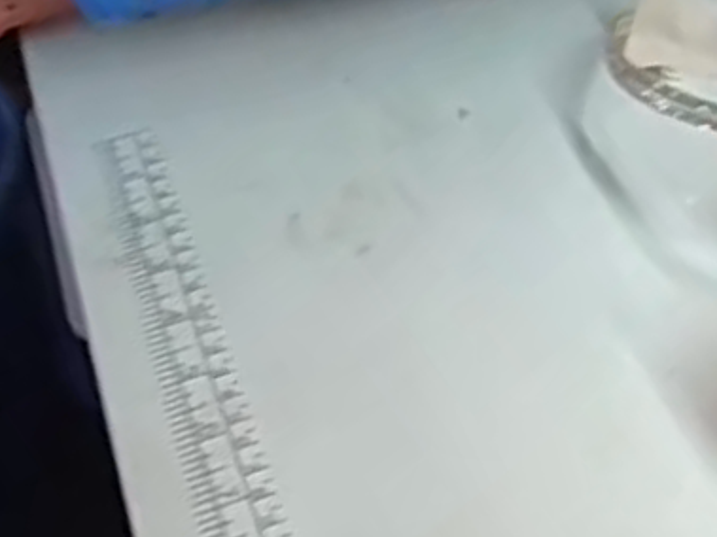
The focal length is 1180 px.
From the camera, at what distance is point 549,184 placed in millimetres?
466

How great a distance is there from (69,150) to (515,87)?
18.6 centimetres

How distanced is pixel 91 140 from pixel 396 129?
0.126 meters

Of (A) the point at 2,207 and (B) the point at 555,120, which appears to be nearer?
(B) the point at 555,120

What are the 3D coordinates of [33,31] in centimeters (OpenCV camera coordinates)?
(-14.3, -10.6, 53.1)

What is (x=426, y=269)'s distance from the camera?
43.7cm

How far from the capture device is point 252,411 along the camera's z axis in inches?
16.01

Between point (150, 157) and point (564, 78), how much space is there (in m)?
0.175

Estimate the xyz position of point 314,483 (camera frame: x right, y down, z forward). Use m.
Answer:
(-0.013, 0.068, 0.390)

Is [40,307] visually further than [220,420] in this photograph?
Yes

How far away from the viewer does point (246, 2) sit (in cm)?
49.1

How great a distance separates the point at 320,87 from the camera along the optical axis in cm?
47.8

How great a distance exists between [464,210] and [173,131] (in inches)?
4.90

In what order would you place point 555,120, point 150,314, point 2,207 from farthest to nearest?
1. point 2,207
2. point 555,120
3. point 150,314

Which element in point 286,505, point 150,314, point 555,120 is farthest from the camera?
point 555,120

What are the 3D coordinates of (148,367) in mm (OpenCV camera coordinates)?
(-71, 33, 419)

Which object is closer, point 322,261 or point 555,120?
point 322,261

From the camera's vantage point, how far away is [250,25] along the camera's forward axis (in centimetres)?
49.1

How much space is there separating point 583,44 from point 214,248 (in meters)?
0.186

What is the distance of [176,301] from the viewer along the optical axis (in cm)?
43.7

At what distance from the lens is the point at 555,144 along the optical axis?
47.8 centimetres

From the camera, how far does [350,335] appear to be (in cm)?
42.3

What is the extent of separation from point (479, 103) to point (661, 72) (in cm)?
7.7
